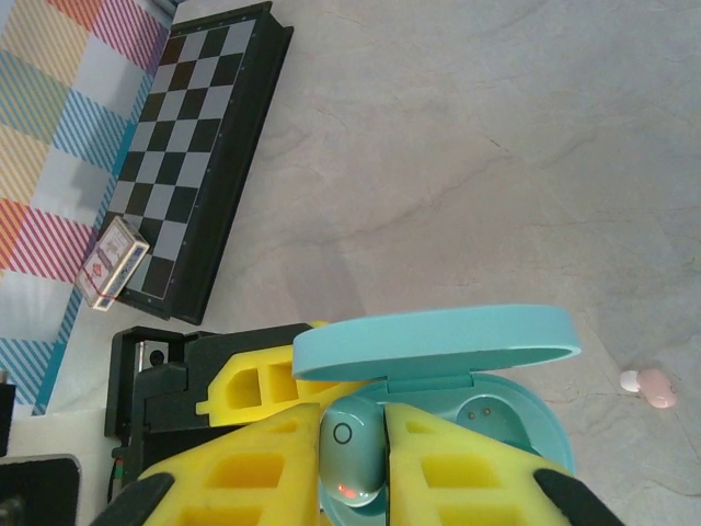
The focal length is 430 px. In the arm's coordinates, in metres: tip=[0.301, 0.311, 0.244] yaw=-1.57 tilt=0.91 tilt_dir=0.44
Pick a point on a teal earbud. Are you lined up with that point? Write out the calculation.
Teal earbud: at (351, 437)
Going straight down, the gripper lands at: (352, 426)
Gap right in the image ≈ 0.004 m
Gap up in the image ≈ -0.002 m
Image right, in the arm's axes = (cos(yaw), sin(yaw)) = (cos(-1.57), sin(-1.57)) = (0.001, -1.000)
Image up, in the arm's axes = (-sin(yaw), cos(yaw)) = (1.000, 0.001)
Move = gap right * image right + gap up * image up = 0.004 * (0.001, -1.000) + (-0.002) * (1.000, 0.001) = (-0.002, -0.004) m
New position = tip + move = (0.301, 0.311) + (-0.002, -0.004) = (0.299, 0.307) m
Distance to move = sqrt((-0.002)^2 + (-0.004)^2) = 0.004 m
Lined up (within 0.02 m)? 0.004 < 0.02, so yes
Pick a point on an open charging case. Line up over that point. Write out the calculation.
Open charging case: at (438, 345)
Going straight down, the gripper lands at: (352, 426)
Gap right in the image ≈ 0.025 m
Gap up in the image ≈ 0.014 m
Image right, in the arm's axes = (cos(yaw), sin(yaw)) = (cos(-1.57), sin(-1.57)) = (0.001, -1.000)
Image up, in the arm's axes = (-sin(yaw), cos(yaw)) = (1.000, 0.001)
Move = gap right * image right + gap up * image up = 0.025 * (0.001, -1.000) + 0.014 * (1.000, 0.001) = (0.014, -0.025) m
New position = tip + move = (0.301, 0.311) + (0.014, -0.025) = (0.315, 0.286) m
Distance to move = sqrt(0.014^2 + (-0.025)^2) = 0.029 m
Lined up before the move (within 0.02 m)? 0.029 >= 0.02, so no
